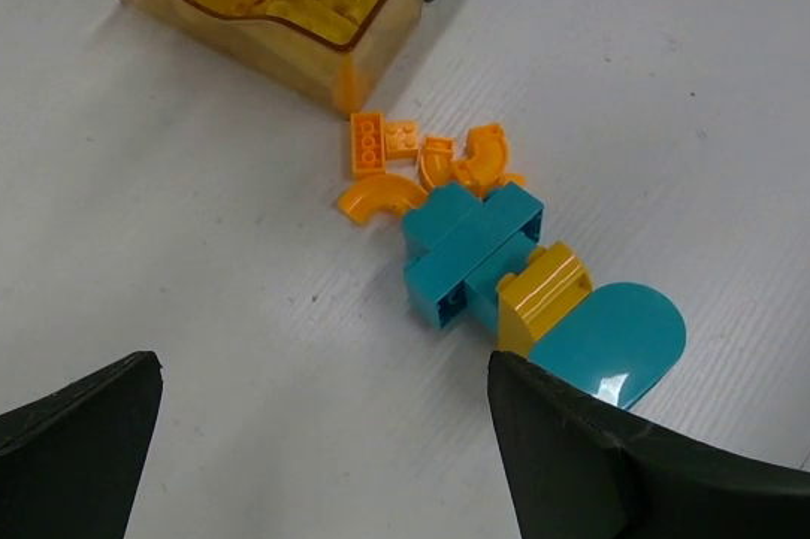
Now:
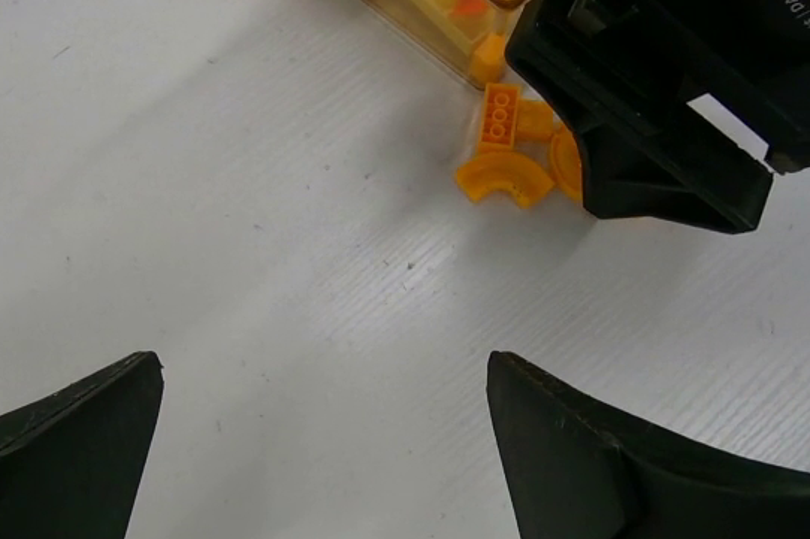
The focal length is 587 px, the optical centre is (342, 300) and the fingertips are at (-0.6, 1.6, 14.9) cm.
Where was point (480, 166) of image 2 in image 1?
[359, 192]
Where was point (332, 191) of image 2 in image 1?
[228, 242]
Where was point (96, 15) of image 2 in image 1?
out of view
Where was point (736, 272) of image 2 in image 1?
[620, 226]
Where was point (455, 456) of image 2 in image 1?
[404, 463]
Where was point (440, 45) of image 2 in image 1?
[302, 84]
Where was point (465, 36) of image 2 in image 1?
[323, 73]
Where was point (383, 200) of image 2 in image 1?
[277, 241]
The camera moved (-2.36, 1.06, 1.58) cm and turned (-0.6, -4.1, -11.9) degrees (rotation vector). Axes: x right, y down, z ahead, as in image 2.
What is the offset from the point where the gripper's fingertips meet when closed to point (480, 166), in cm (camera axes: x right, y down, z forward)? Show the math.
Match in image 1: (359, 192)
Lens distortion: small
Corrected for the turn = (359, 192) rotated by (0.6, 4.1, 11.9) degrees = (424, 195)
Disparity in x = 424 - 480 = -56 px
Pixels from centre = 424 - 342 = 82 px
Depth = (focal length * move right - pixels from centre * move ahead) / disparity = (587 * (-2.36) - 82 * 1.58) / (-56) = (-1385.32 - 129.56) / (-56) = -1514.88 / (-56) = 27.1 cm
Right of the camera = (x - centre x) * depth / focal length = (480 - 342) * 27.1 / 587 = 6.4 cm
Down from the camera = (y - centre y) * depth / focal length = (166 - 300) * 27.1 / 587 = -6.2 cm
From the fingertips = (right, down, depth) - fingertips = (6.4, -6.2, 27.1) - (-0.6, 1.6, 14.9) = (7.0, -7.8, 12.2) cm
Would the fingertips close on that exact spot? no
